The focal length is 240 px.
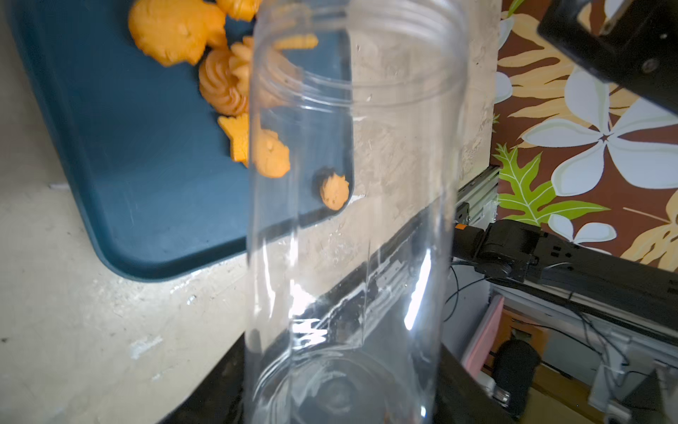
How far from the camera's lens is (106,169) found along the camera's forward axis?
14.8 centimetres

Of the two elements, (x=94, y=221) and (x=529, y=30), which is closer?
(x=94, y=221)

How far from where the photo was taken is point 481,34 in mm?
442

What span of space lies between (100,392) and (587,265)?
53.2 cm

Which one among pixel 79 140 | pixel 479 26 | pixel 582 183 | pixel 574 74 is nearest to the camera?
pixel 79 140

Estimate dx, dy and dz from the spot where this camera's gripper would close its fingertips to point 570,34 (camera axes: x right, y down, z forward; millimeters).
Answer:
(101, -121, 7)

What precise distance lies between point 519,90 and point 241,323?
724mm

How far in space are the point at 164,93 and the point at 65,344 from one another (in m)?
0.166

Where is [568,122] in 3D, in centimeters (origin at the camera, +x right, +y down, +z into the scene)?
(50.4, -17.8, 51.6)

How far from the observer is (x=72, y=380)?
15.9 centimetres

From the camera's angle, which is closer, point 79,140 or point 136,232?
point 79,140

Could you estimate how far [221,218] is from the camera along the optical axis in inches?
7.83

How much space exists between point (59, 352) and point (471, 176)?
0.637 metres

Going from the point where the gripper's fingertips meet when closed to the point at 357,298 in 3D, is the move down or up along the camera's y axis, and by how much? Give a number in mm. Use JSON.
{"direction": "up", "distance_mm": 31}

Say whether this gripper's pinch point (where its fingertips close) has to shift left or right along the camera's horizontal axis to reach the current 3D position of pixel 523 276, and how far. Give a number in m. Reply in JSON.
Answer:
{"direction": "right", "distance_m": 0.290}

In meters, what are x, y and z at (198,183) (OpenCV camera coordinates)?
(-0.107, -0.018, 0.183)

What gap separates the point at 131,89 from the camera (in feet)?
0.488

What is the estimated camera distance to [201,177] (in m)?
0.184

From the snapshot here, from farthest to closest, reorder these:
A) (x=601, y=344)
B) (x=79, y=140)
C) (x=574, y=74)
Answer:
(x=601, y=344) → (x=574, y=74) → (x=79, y=140)

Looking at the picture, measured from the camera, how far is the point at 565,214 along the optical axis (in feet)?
1.864

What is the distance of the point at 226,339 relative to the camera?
0.226 meters

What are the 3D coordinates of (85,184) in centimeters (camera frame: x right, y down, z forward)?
(-15.1, -1.4, 14.2)

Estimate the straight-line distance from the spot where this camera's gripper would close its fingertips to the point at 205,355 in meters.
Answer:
0.186

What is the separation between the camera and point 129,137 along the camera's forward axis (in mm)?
152

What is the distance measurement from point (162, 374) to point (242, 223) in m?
0.131

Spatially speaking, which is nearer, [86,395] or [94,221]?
[94,221]

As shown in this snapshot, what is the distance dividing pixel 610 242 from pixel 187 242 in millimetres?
798
